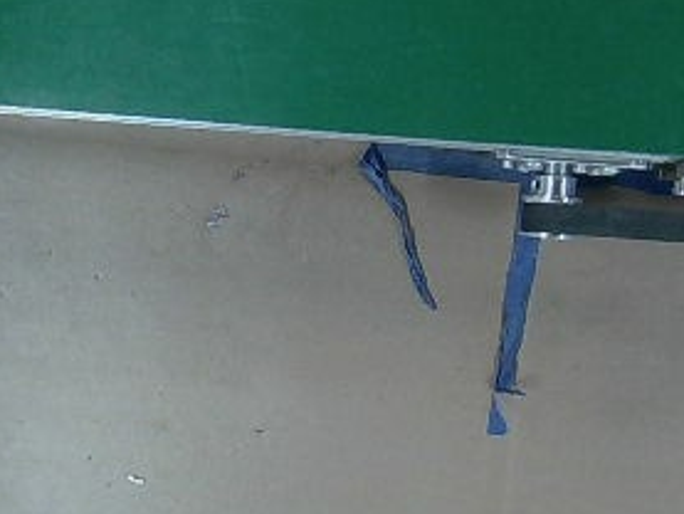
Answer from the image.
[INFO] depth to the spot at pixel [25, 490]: 448 millimetres
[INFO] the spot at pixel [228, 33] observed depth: 370 millimetres
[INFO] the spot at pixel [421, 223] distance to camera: 441 millimetres
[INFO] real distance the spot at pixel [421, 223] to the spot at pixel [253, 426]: 102 millimetres
